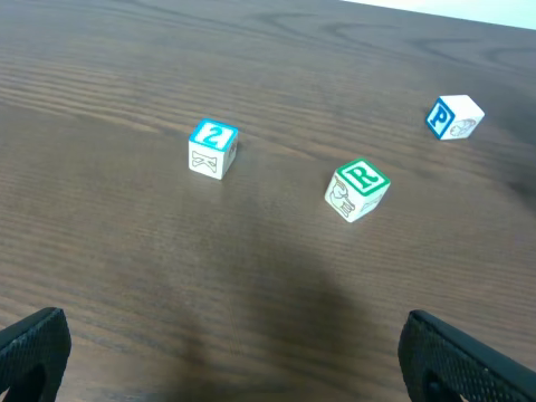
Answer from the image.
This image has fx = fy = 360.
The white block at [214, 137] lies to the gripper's left.
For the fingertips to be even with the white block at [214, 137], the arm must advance 188mm.
